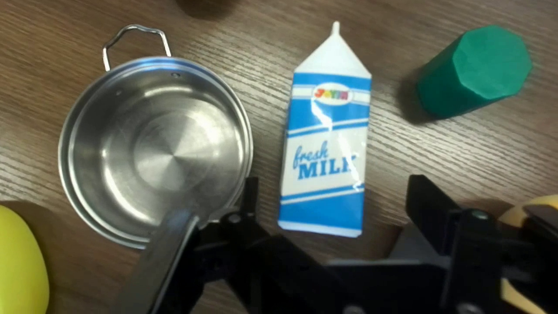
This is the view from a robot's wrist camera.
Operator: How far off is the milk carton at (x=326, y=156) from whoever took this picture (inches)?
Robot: 5.4
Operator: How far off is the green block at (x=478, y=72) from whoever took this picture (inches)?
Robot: 6.4
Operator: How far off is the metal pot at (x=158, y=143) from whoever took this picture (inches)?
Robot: 7.6
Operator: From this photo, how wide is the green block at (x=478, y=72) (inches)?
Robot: 1.5
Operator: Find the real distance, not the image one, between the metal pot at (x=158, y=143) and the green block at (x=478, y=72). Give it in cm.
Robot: 18.0
